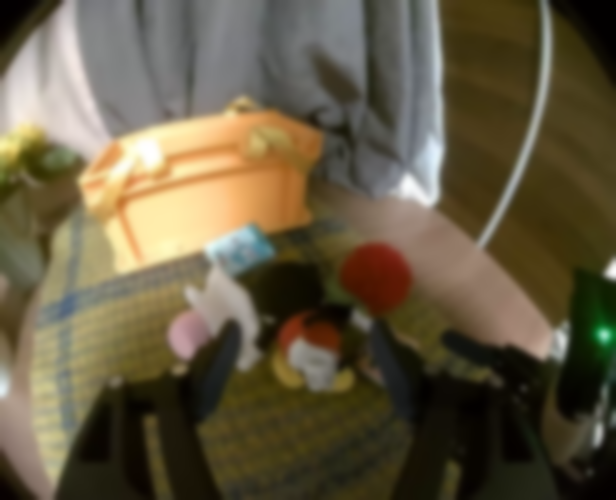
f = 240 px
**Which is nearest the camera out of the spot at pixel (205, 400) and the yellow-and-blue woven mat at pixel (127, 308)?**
spot at pixel (205, 400)

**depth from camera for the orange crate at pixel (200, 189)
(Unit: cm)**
23.9

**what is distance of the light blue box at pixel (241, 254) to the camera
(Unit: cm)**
25.7

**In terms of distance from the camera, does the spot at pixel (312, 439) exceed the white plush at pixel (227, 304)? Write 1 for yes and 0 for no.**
0

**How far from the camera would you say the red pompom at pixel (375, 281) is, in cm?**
21.4

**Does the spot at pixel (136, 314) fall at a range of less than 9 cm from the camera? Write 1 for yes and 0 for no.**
0

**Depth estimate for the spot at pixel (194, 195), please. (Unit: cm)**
24.0

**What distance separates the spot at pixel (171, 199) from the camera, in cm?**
22.8

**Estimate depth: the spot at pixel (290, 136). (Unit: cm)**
23.7

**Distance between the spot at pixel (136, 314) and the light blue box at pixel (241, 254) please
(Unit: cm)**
14.4

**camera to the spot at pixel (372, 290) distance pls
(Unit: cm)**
21.4

